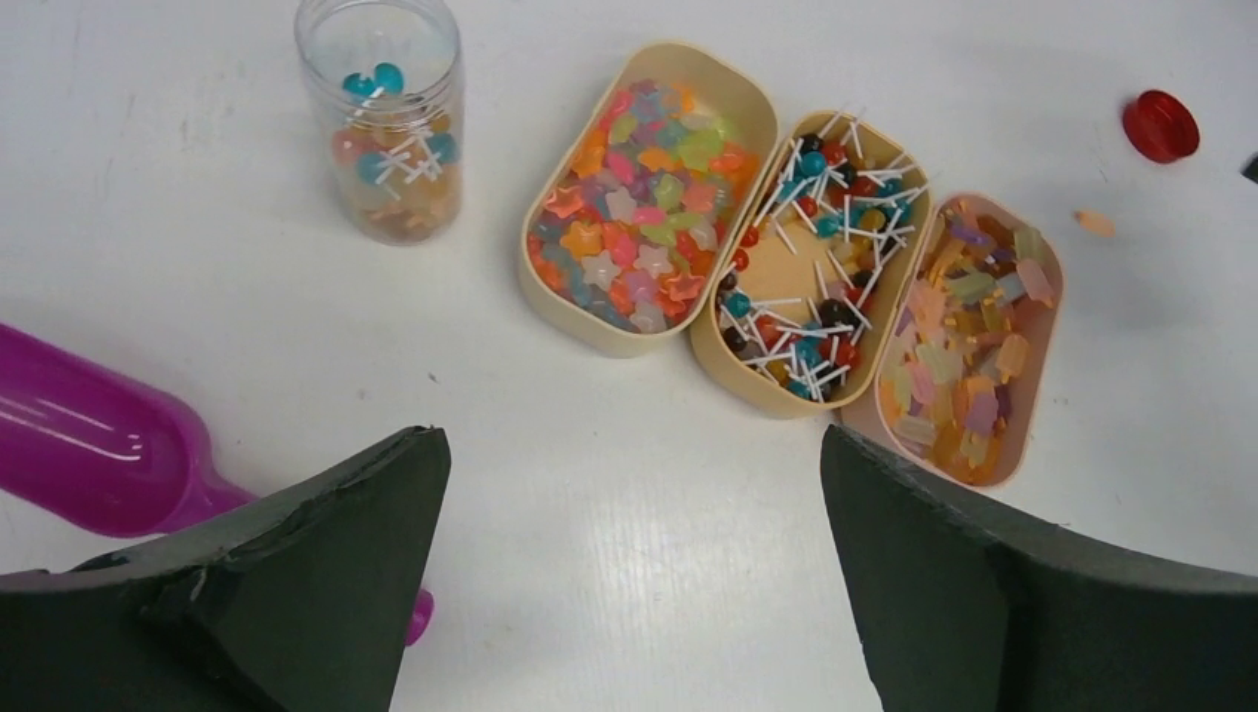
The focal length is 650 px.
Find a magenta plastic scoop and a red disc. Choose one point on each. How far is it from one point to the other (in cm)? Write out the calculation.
Magenta plastic scoop: pixel (103, 438), depth ≈ 25.6 cm
Red disc: pixel (1159, 125), depth ≈ 54.0 cm
Offset across the image ≈ 69.8 cm
Depth offset = 54.0 − 25.6 = 28.4 cm
Distance = √(offset across the image² + depth offset²) = √(69.8² + 28.4²) = 75.4 cm
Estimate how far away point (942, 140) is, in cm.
47.6
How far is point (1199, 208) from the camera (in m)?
0.526
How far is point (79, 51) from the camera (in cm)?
33.8
